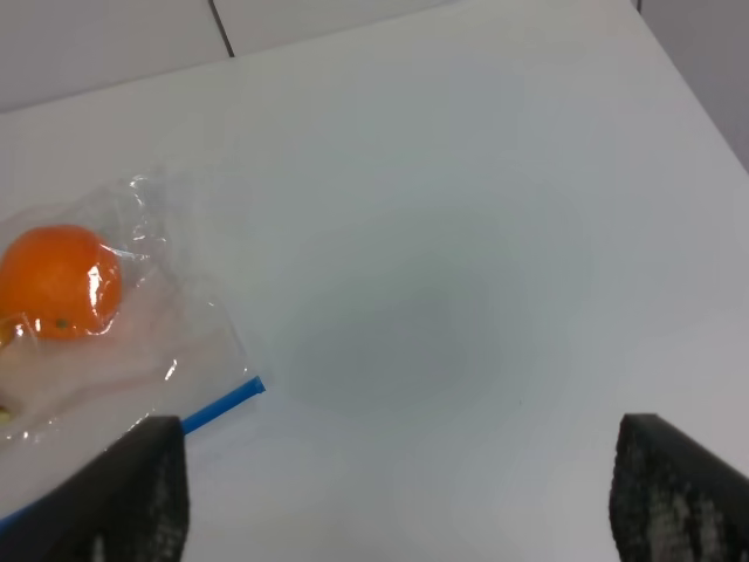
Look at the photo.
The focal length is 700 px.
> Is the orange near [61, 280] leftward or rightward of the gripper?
That's left.
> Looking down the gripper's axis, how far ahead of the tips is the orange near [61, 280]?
Around 33.5cm to go.
